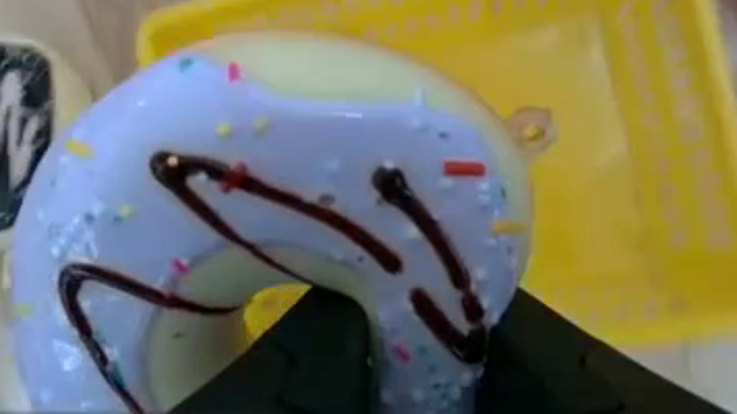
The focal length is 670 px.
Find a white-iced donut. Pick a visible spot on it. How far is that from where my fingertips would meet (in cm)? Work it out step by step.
Where the fingertips would meet: pixel (411, 279), depth: about 10.9 cm
White-iced donut: pixel (288, 156), depth: about 7.6 cm
Forward = object depth - fingertip depth = 7.6 - 10.9 = -3.3 cm
Right of the fingertips: about -1.7 cm
Down from the fingertips: about -2.0 cm
Total distance = sqrt(forward^2 + right^2 + down^2) = sqrt((-3.3)^2 + (-1.7)^2 + (-2.0)^2) = 4.2 cm
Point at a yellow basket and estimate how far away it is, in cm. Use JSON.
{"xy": [549, 1], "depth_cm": 21.2}
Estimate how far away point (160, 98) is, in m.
0.078
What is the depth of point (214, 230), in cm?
8.0
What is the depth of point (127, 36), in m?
0.266
